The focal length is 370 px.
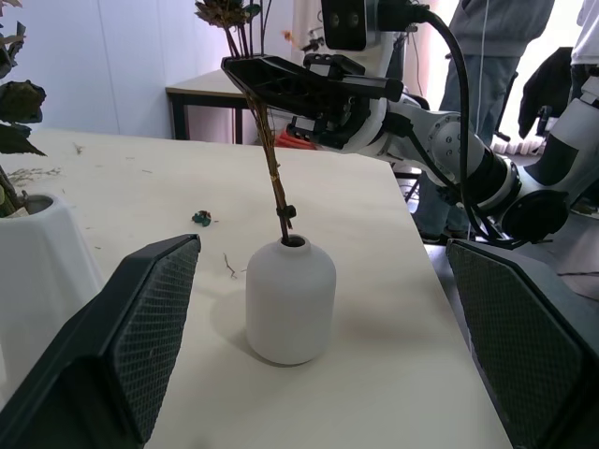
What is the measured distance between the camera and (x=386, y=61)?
27.2 cm

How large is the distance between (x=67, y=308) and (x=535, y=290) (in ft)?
0.85

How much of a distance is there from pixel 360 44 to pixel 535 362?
24.8cm

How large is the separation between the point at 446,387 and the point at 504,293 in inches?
9.74

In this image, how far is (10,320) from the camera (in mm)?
233

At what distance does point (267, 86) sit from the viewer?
22.2cm

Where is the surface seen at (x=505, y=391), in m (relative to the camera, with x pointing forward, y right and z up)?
(0.074, 0.042, -0.034)

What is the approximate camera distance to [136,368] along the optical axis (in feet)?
0.21

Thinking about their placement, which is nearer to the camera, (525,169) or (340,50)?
(340,50)

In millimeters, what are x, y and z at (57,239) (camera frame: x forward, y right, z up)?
(219, -145, -8)

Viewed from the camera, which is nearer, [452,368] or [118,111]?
[452,368]

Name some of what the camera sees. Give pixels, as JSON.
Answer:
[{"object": "person", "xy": [487, 38]}]

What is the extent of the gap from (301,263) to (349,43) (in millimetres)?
164

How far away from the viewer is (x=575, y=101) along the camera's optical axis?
36.9 centimetres

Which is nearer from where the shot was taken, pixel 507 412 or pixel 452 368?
pixel 507 412

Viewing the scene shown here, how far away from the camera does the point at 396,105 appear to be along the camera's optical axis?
30.8 cm

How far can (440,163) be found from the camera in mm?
346

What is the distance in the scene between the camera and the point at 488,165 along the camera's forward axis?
0.36 meters
